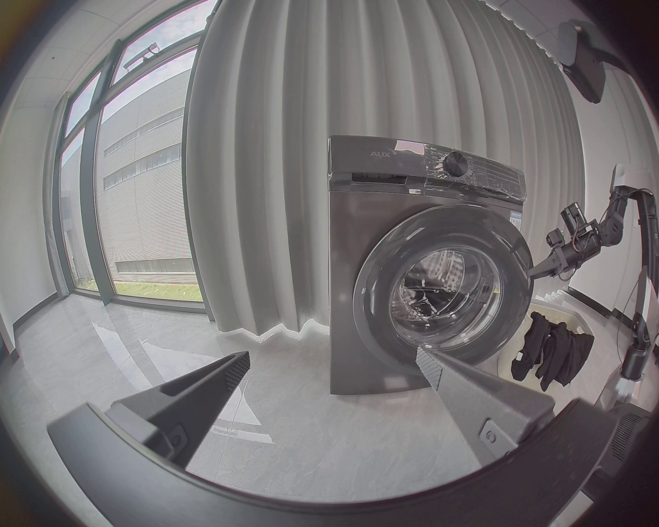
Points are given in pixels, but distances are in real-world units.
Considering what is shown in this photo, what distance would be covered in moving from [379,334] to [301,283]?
0.527 meters

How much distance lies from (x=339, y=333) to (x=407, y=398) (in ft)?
1.455

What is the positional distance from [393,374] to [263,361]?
595mm

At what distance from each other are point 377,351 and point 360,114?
37.07 inches

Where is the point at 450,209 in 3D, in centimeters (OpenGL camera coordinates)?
(26.6, 11.9, -33.7)

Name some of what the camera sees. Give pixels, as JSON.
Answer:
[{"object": "clothes", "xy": [548, 347]}]

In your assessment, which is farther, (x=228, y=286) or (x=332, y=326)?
(x=228, y=286)

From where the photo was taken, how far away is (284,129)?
623 mm

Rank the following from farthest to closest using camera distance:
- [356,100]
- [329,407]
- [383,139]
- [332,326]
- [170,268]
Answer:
[170,268] > [356,100] > [329,407] > [332,326] > [383,139]

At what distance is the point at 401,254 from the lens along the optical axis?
0.379 meters

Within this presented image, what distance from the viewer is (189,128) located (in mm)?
569

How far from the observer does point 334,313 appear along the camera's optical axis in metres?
0.465

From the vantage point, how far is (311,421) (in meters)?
0.499

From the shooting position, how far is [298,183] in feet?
2.451

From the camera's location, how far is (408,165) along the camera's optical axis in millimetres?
337

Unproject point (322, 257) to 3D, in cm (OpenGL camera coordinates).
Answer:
(-2.9, 2.8, -84.0)

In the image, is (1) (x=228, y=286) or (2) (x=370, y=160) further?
(1) (x=228, y=286)

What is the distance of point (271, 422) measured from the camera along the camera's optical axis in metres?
0.483
